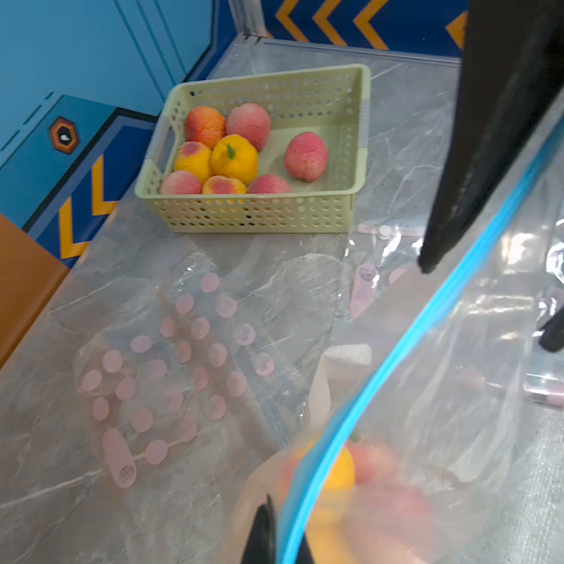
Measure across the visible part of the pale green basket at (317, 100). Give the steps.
Real size ≈ 22.3 cm
Edges: (252, 76), (252, 232)
Apparent size = 232 − 76 = 156 px
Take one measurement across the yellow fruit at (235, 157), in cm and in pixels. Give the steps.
Real size ≈ 6.6 cm
Edges: (212, 150), (257, 164)
Apparent size = √((257 − 212)² + (164 − 150)²) = 47 px
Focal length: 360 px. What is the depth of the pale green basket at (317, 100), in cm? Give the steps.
Depth = focal length × real size ÷ apparent size = 360 × 22.3 ÷ 156 = 51.5 cm
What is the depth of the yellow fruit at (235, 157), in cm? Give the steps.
Depth = focal length × real size ÷ apparent size = 360 × 6.6 ÷ 47 = 50.6 cm
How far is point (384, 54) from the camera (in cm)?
64.3
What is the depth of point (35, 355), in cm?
50.3
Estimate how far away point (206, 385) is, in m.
0.435
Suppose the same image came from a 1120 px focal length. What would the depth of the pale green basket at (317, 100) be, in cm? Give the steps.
Depth = focal length × real size ÷ apparent size = 1120 × 22.3 ÷ 156 = 160.1 cm
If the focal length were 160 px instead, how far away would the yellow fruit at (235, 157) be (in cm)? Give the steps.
Depth = focal length × real size ÷ apparent size = 160 × 6.6 ÷ 47 = 22.5 cm
